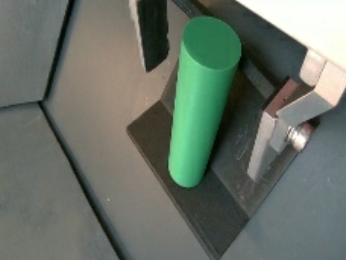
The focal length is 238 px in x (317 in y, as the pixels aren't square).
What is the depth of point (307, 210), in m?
0.178
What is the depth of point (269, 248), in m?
0.196
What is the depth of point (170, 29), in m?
0.228
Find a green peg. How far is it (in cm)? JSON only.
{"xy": [199, 108], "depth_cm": 13.6}
